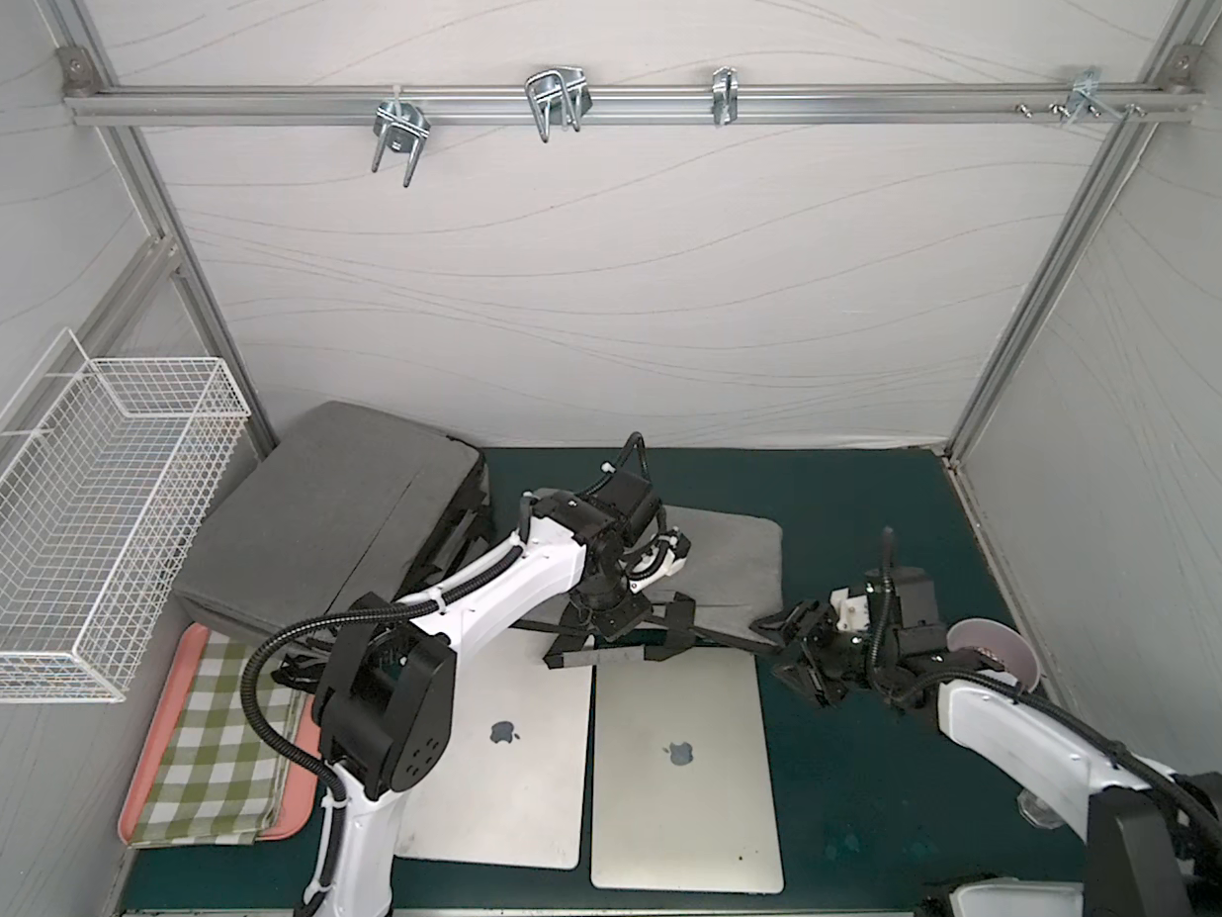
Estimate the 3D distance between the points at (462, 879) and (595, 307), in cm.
77.0
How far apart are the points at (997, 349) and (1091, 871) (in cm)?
86.6
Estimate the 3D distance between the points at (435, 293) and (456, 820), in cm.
70.3
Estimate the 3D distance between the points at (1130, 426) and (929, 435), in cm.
39.9
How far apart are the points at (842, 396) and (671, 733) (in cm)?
63.6
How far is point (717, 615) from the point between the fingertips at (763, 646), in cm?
6.7
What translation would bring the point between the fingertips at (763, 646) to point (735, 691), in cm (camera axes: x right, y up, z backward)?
-2.5, -6.9, -5.3
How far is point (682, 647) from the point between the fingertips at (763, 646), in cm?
10.0
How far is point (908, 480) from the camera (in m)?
1.270
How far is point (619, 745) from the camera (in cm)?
89.9
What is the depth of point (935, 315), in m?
1.072
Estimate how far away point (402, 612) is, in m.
0.540
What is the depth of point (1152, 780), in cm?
46.7
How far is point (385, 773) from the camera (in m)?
0.524
